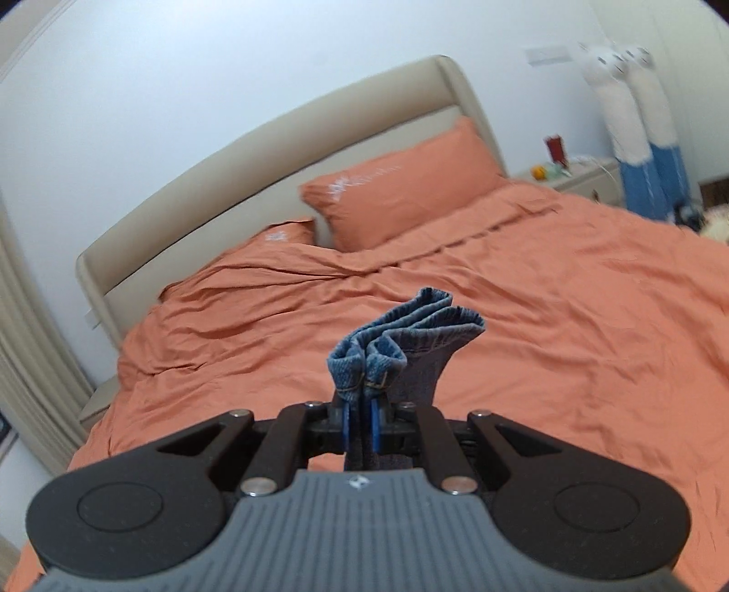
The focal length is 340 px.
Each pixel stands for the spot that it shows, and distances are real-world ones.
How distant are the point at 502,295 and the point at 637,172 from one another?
47.77 inches

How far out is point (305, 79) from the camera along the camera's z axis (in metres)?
1.154

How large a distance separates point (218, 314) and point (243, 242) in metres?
0.341

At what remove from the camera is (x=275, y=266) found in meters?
0.990

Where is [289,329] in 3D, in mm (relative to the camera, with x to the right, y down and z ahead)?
(-176, 55, 809)

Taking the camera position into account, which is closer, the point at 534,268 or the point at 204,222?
the point at 534,268

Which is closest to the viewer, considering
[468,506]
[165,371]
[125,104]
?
[468,506]

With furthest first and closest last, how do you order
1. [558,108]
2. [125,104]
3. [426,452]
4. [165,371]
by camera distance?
[558,108] > [125,104] > [165,371] > [426,452]

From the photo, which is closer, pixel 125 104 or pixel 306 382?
pixel 306 382

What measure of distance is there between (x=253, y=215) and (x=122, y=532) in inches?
52.02

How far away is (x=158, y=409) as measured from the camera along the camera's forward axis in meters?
0.762

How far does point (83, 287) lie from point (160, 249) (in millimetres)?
513

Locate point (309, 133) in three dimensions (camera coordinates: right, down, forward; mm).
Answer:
(-204, -665, 1179)

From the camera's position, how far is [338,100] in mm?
1149

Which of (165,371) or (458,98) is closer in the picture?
(165,371)

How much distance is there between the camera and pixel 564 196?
34.19 inches

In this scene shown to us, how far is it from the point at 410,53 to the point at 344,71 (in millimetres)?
301

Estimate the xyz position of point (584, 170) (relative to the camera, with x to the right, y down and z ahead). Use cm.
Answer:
(93.3, -57.3, 112.0)

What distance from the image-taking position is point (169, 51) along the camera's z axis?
1.013 meters

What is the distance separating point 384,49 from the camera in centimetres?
113.4

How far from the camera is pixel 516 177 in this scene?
4.260 ft

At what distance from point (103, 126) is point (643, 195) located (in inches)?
98.18

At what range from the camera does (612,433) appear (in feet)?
0.893
